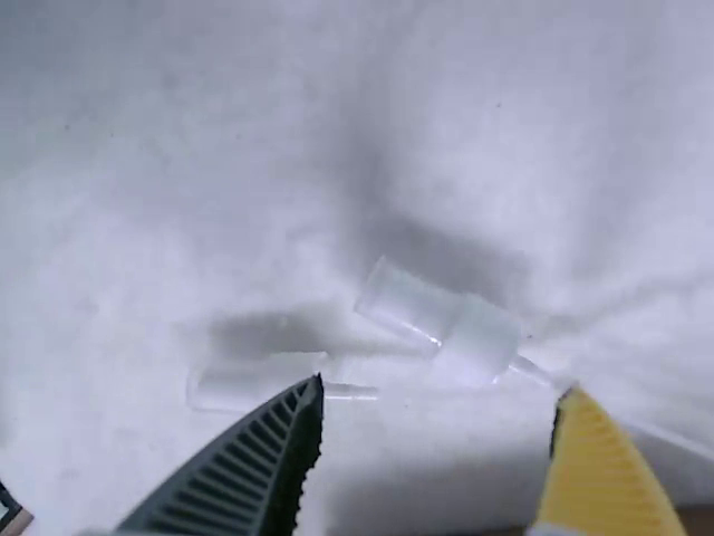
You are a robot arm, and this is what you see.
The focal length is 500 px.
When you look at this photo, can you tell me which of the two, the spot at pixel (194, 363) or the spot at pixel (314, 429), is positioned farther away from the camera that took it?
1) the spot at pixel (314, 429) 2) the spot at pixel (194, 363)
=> 2
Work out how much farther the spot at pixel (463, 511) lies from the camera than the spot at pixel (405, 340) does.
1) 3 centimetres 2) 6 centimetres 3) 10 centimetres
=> 1
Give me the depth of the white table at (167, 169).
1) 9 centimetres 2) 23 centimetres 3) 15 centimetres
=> 3
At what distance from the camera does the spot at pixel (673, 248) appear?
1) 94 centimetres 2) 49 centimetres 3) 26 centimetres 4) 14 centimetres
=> 4
